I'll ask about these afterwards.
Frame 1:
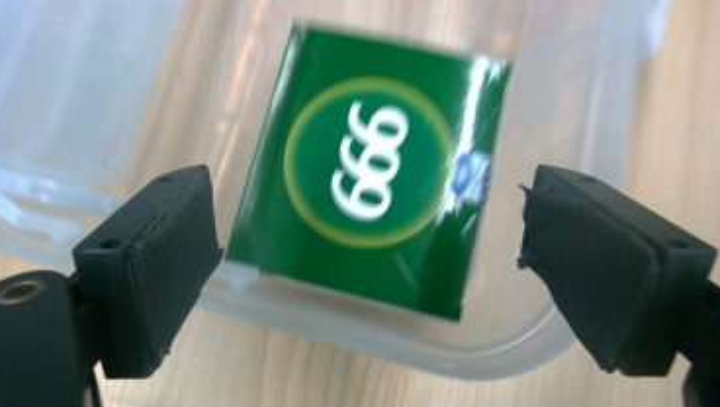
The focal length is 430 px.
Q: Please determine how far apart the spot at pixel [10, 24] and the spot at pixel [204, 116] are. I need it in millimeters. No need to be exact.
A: 134 mm
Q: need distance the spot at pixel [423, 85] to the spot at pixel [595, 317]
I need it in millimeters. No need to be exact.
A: 89 mm
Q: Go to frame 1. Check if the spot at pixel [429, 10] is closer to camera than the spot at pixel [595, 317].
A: No
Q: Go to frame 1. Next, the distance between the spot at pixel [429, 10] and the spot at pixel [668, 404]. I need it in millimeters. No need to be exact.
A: 226 mm
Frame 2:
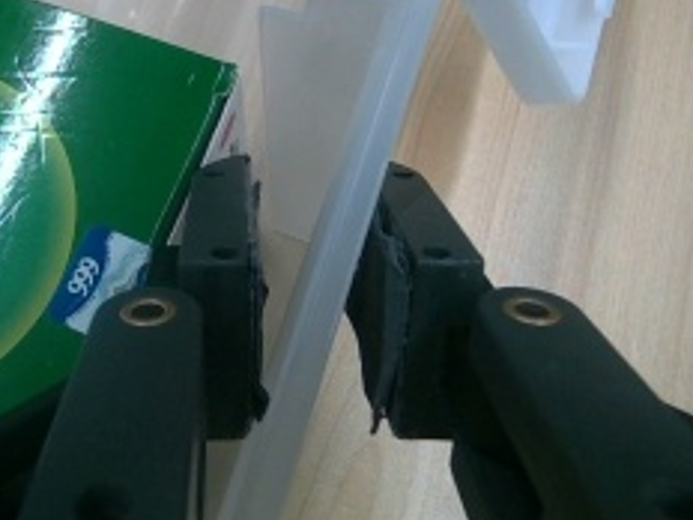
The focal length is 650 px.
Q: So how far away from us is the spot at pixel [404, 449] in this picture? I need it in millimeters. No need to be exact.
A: 164 mm
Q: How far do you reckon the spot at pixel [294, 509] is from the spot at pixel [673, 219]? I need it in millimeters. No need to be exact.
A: 128 mm
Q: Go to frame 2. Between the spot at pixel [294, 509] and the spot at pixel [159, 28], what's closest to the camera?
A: The spot at pixel [294, 509]
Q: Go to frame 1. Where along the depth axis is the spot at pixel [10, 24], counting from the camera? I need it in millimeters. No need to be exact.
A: 238 mm
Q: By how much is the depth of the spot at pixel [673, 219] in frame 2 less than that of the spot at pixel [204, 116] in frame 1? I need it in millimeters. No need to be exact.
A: 36 mm
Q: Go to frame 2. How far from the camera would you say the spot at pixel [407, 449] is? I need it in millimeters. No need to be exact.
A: 164 mm
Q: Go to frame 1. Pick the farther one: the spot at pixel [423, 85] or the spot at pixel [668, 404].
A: The spot at pixel [668, 404]
